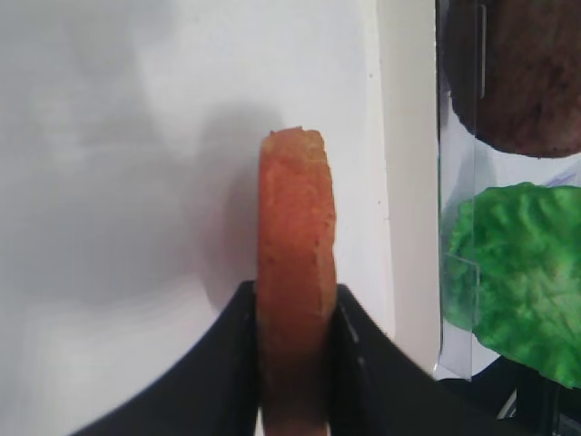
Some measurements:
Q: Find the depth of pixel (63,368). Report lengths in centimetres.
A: ~15.3 cm.
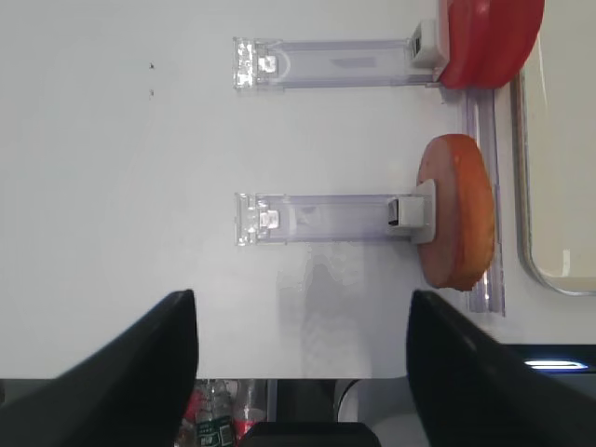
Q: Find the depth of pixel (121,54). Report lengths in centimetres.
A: ~34.1 cm.
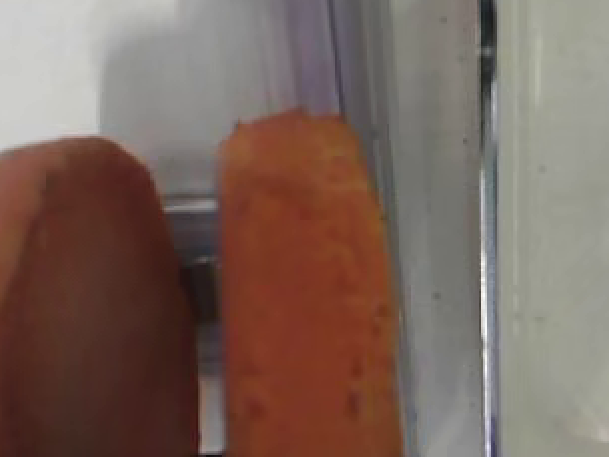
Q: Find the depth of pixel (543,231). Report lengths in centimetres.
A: ~17.8 cm.
